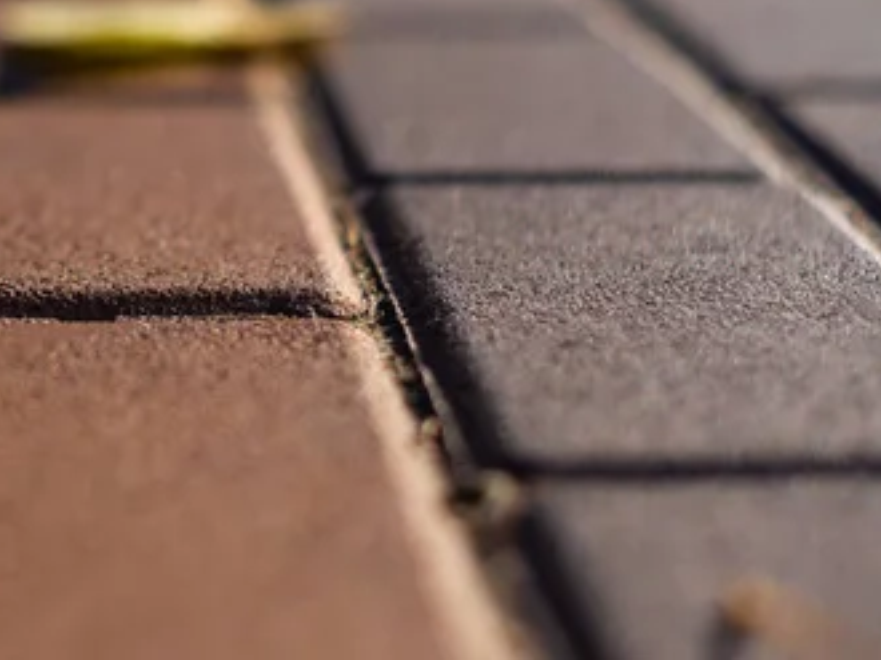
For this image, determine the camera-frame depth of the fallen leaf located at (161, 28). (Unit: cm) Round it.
approx. 79 cm

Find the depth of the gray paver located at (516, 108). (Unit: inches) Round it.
approx. 30 in

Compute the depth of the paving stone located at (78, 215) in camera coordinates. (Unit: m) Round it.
approx. 0.68 m

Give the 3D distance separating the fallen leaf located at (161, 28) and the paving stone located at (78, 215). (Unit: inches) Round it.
approx. 5 in

